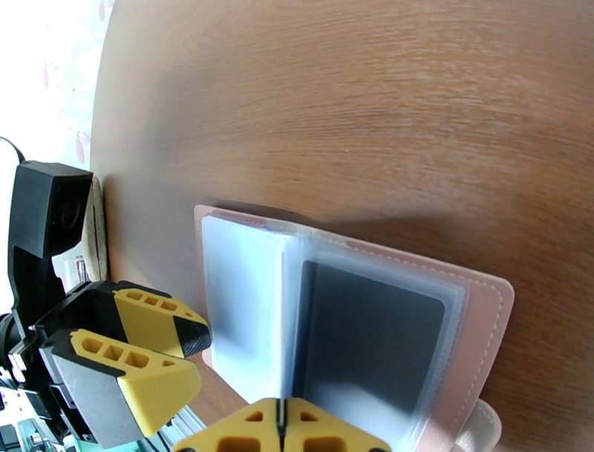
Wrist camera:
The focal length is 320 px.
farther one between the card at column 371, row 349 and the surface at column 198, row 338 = The surface at column 198, row 338
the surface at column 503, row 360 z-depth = 7.3 cm
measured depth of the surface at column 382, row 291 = 9.2 cm
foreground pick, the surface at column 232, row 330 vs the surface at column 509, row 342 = The surface at column 509, row 342
